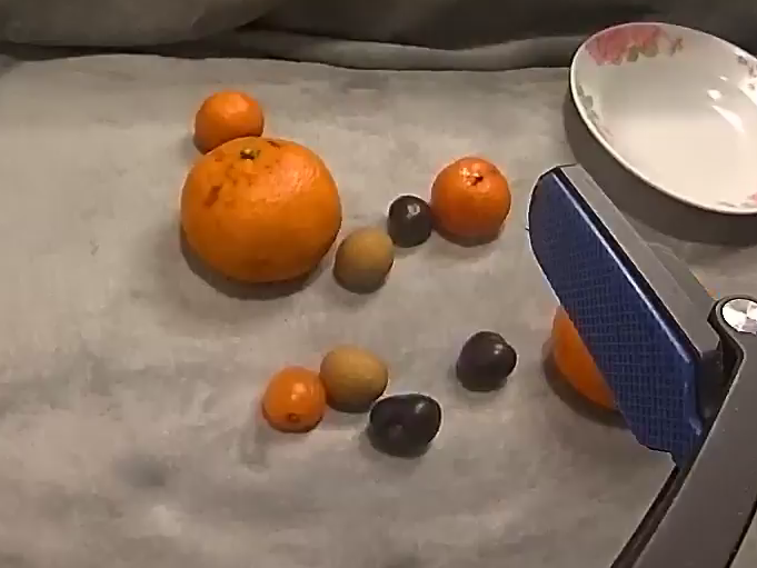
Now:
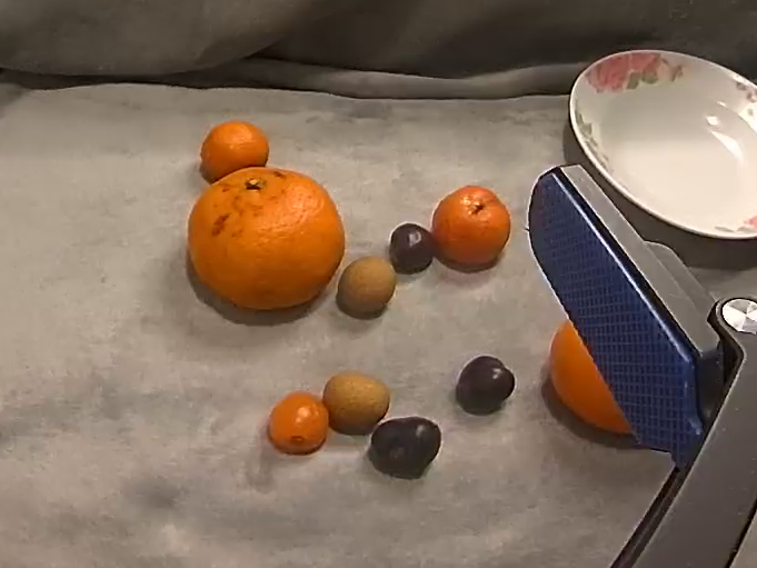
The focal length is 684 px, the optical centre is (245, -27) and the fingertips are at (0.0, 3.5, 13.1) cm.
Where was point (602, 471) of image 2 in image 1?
[604, 451]
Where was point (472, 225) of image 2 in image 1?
[471, 196]
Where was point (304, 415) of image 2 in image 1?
[299, 391]
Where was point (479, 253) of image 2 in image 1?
[478, 226]
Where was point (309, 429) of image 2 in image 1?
[305, 406]
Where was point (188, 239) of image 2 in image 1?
[181, 210]
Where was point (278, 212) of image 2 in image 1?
[272, 182]
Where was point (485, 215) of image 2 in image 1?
[484, 186]
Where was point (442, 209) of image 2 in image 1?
[441, 180]
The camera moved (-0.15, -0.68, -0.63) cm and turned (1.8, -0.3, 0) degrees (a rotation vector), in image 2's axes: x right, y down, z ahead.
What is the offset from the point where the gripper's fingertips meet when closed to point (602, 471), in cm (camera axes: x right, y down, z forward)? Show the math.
In image 1: (604, 451)
Lens distortion: too large to triangulate
Depth by eye ≈ 19.6 cm
Right of the camera ≈ 14.7 cm
Down from the camera ≈ 20.4 cm
Offset = (right, down, depth) - fingertips = (14.7, 20.4, 19.6) - (0.0, 3.5, 13.1) = (14.7, 16.9, 6.5) cm
Between the fingers? no
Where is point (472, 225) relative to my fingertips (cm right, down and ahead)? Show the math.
In image 1: (471, 196)
Lens distortion: too large to triangulate
Depth by eye ≈ 30.4 cm
Right of the camera ≈ 11.1 cm
Down from the camera ≈ 12.2 cm
Offset = (right, down, depth) - fingertips = (11.1, 12.2, 30.4) - (0.0, 3.5, 13.1) = (11.1, 8.7, 17.3) cm
Between the fingers? no
